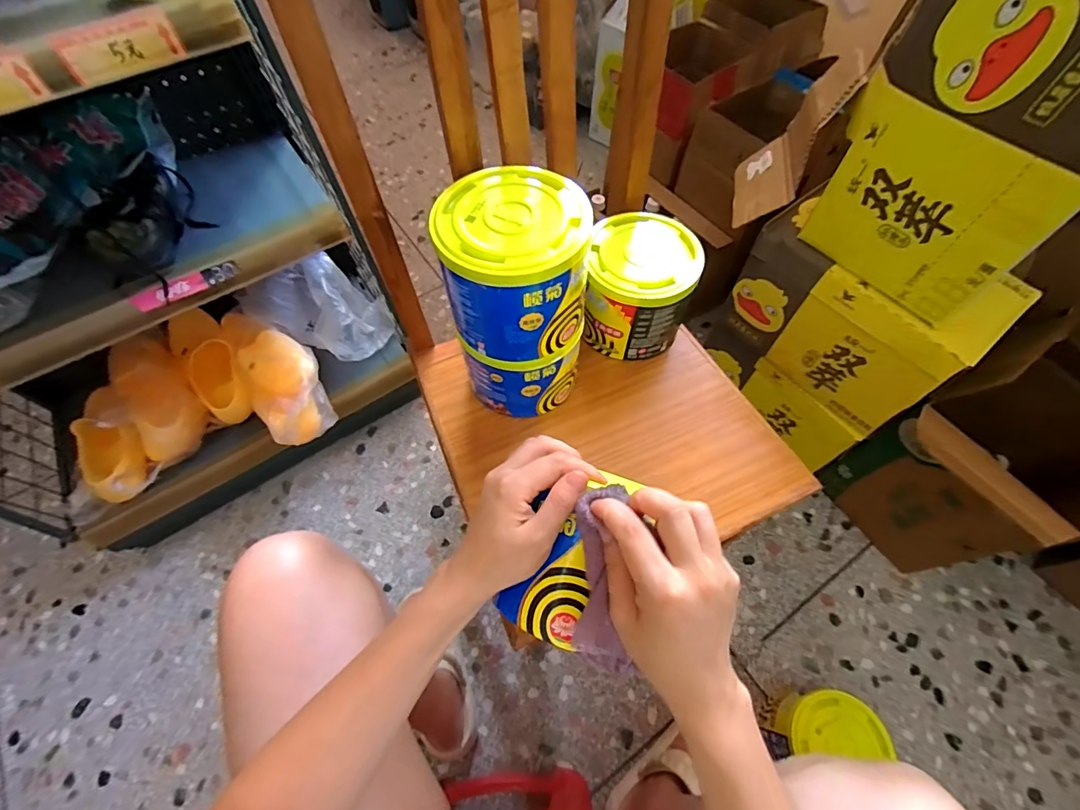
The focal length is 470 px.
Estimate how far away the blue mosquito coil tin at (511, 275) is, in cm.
43.9
